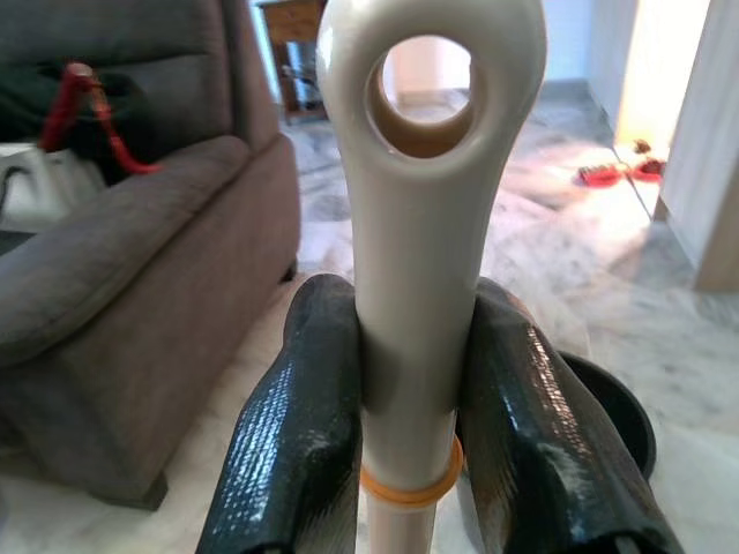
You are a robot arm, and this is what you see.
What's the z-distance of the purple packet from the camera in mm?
I don't see any purple packet in this image.
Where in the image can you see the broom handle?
(422, 231)
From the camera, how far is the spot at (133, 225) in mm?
819 mm
